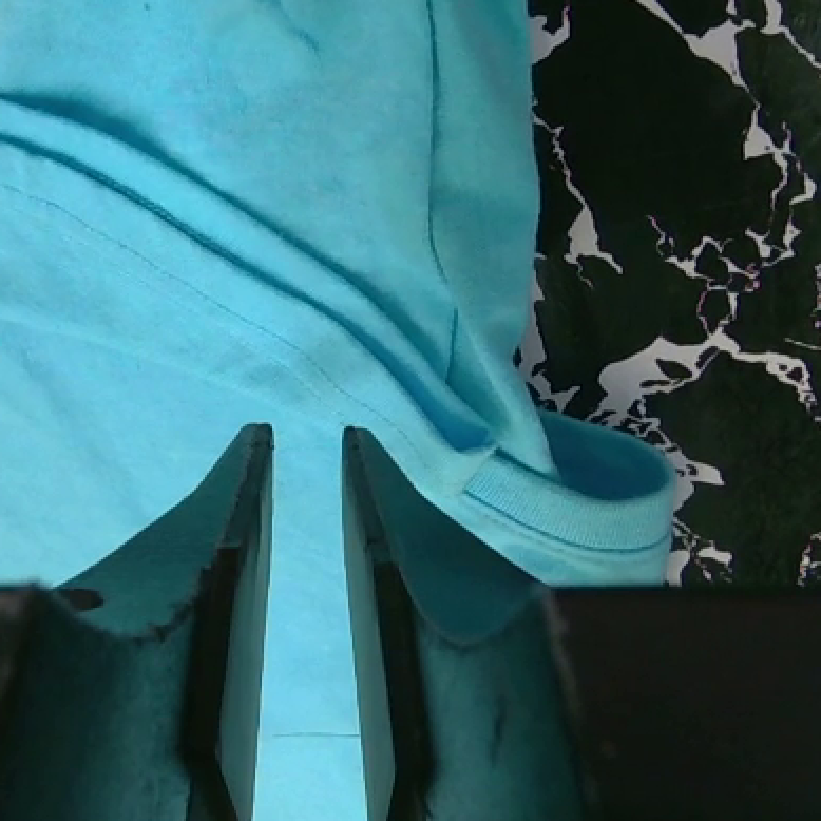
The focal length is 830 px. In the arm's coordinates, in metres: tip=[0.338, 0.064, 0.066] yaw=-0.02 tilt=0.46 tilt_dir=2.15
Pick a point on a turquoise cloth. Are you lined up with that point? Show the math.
Turquoise cloth: pixel (74, 150)
Going straight down, the gripper lands at: (353, 346)
Offset right in the image ≈ -0.063 m
Offset up in the image ≈ 0.039 m
Image right, in the arm's axes = (cos(yaw), sin(yaw)) = (cos(-0.02), sin(-0.02)) = (1.000, -0.020)
Image up, in the arm's axes = (-sin(yaw), cos(yaw)) = (0.020, 1.000)
Move = offset right * image right + offset up * image up = -0.063 * (1.000, -0.020) + 0.039 * (0.020, 1.000) = (-0.062, 0.040) m
New position = tip + move = (0.338, 0.064) + (-0.062, 0.040) = (0.276, 0.104) m
Length of the move = sqrt((-0.062)^2 + 0.040^2) = 0.074 m
Lined up (within 0.02 m)? 0.074 >= 0.02, so no
